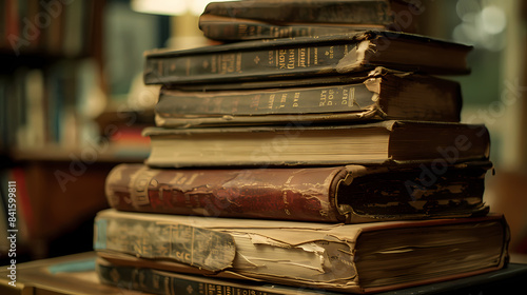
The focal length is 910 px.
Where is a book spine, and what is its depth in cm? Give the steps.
Position in the image: (228, 192)
Endpoints: (105, 188), (333, 196)
Size in pixels = √((333 - 105)² + (196 - 188)²) = 228 px
Actual size ≈ 20.1 cm
Distance from the camera = focal length · actual size / size in pixels = 910 · 20.1 / 228 = 80.2 cm
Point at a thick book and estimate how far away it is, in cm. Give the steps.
Position in the image: (301, 191)
Endpoints: (105, 191), (482, 194)
Size in pixels = √((482 - 105)² + (194 - 191)²) = 377 px
Actual size ≈ 32.8 cm
Distance from the camera = focal length · actual size / size in pixels = 910 · 32.8 / 377 = 79.2 cm
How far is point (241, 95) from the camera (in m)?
0.82
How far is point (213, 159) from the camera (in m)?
0.84
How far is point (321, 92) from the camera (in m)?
0.78
